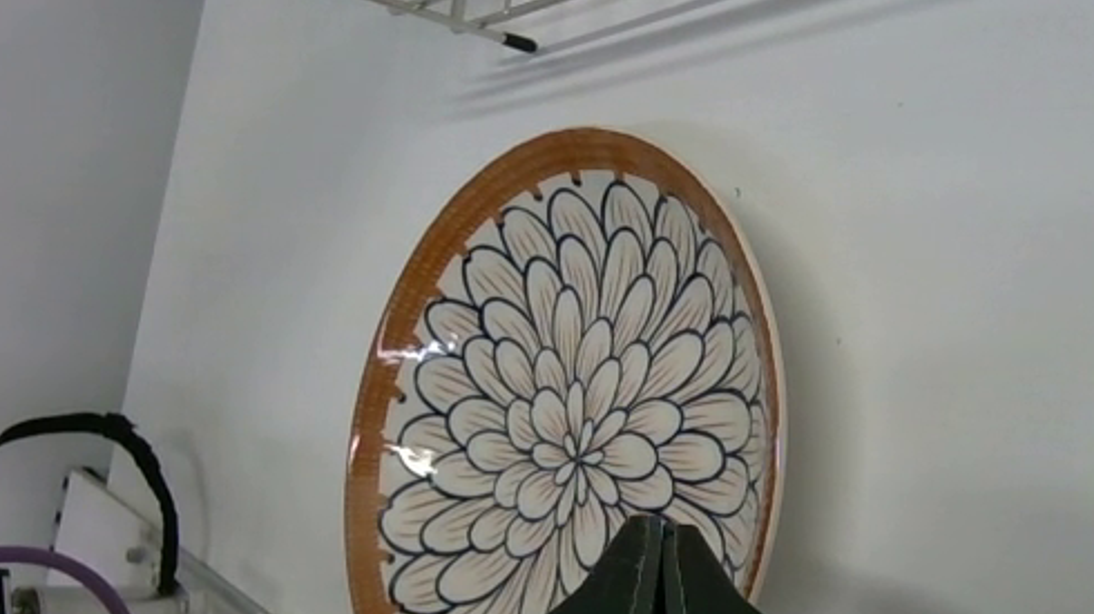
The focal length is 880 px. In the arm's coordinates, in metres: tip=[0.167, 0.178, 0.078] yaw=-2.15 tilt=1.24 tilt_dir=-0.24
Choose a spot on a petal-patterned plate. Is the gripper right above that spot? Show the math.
Petal-patterned plate: at (572, 378)
Spot straight below the gripper: (912, 565)
Offset right in the image: about -0.113 m
Offset up in the image: about 0.067 m
Image right, in the arm's axes = (cos(yaw), sin(yaw)) = (cos(-2.15), sin(-2.15)) = (-0.547, -0.837)
Image up, in the arm's axes = (-sin(yaw), cos(yaw)) = (0.837, -0.547)
Move = offset right * image right + offset up * image up = -0.113 * (-0.547, -0.837) + 0.067 * (0.837, -0.547) = (0.118, 0.058) m
Goal = tip + move = (0.167, 0.178) + (0.118, 0.058) = (0.285, 0.236) m
Distance to move = sqrt(0.118^2 + 0.058^2) = 0.131 m
Lined up (within 0.02 m)? 0.131 >= 0.02, so no
